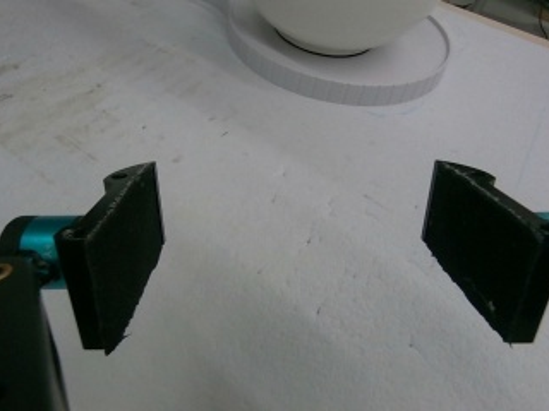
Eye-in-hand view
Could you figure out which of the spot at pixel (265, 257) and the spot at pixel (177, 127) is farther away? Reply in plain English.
The spot at pixel (177, 127) is farther.
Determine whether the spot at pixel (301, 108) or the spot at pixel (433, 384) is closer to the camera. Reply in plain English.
The spot at pixel (433, 384) is in front.
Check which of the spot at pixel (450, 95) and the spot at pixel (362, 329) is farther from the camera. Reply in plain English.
The spot at pixel (450, 95) is more distant.
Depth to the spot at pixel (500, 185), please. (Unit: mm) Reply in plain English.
The spot at pixel (500, 185) sits about 210 mm away.
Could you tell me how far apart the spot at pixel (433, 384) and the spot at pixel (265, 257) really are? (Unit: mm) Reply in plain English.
Around 79 mm.
